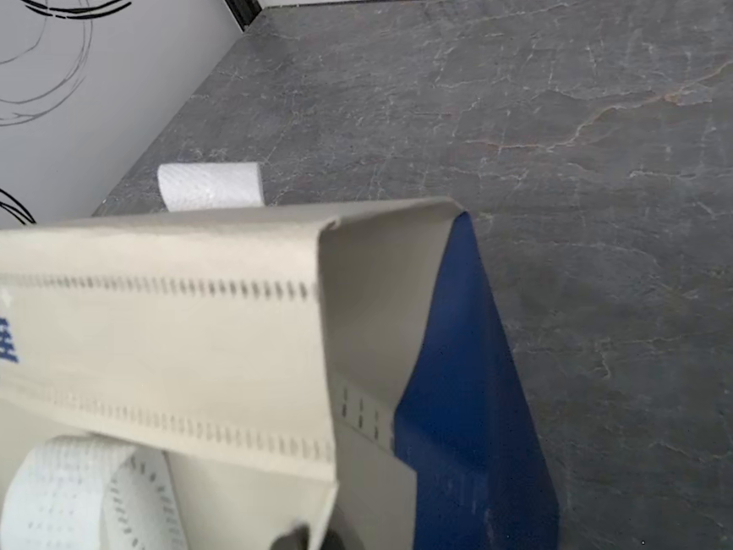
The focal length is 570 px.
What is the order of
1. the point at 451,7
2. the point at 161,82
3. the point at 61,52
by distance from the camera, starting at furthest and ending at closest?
the point at 161,82 > the point at 61,52 > the point at 451,7

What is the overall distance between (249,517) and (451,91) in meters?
0.44

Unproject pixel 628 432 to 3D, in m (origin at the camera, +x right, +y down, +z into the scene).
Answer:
(0.126, 0.070, 0.298)

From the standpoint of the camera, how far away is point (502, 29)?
0.51 meters

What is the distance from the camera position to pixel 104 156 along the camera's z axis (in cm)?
67.5

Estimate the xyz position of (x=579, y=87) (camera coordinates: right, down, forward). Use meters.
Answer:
(0.156, -0.132, 0.433)

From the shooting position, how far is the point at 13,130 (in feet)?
1.93

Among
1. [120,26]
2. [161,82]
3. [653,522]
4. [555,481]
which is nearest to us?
[653,522]

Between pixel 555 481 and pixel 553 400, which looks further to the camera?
pixel 553 400

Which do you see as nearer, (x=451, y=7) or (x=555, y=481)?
(x=555, y=481)

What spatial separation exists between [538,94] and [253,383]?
1.364 feet

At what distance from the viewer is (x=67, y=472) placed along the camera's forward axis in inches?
4.00

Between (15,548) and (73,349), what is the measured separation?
0.04 meters

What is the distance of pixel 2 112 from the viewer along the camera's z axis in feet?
1.89

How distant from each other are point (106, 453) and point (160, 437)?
0.038 feet

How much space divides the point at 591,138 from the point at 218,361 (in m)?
0.38

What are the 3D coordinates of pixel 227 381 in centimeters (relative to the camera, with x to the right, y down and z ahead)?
(-2.2, 1.5, 8.8)

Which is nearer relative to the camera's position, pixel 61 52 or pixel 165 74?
pixel 61 52

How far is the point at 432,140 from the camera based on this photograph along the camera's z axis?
1.519ft

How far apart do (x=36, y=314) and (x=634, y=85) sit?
0.42m

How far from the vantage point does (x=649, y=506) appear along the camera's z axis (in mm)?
279

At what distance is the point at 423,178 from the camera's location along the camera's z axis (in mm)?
444

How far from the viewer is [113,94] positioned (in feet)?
2.18
